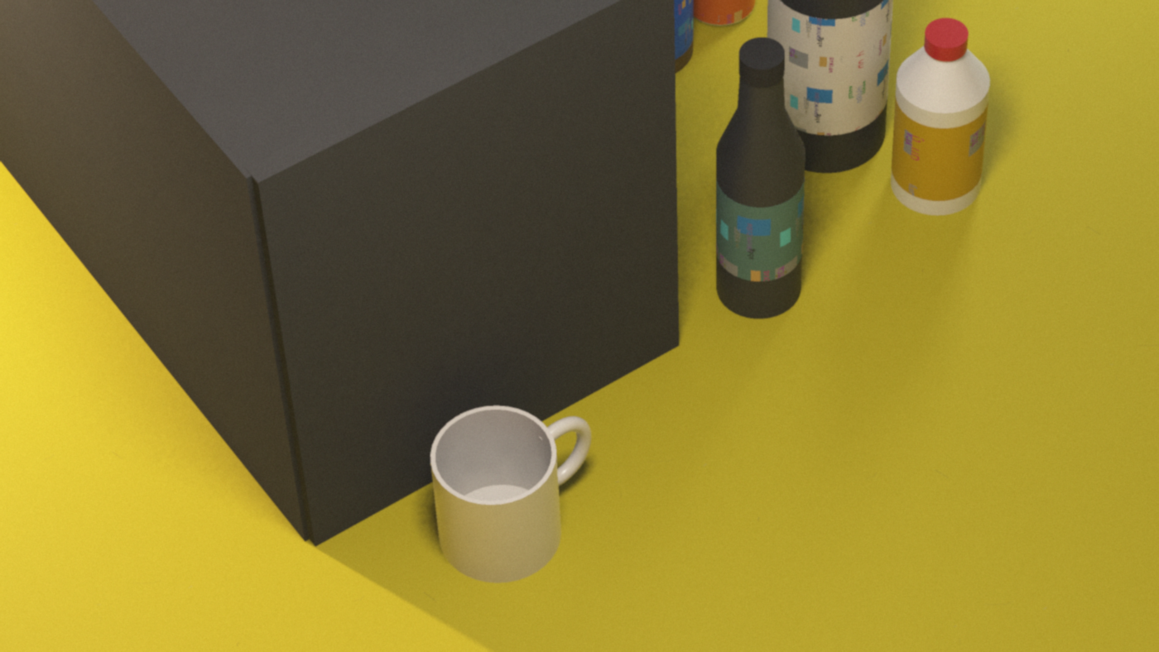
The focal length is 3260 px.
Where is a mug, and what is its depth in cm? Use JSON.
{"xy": [502, 490], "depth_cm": 218.2}
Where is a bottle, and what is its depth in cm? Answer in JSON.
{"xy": [760, 192], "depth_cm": 218.0}
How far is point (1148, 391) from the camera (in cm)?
222.5
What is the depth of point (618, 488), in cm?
218.5
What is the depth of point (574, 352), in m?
2.195
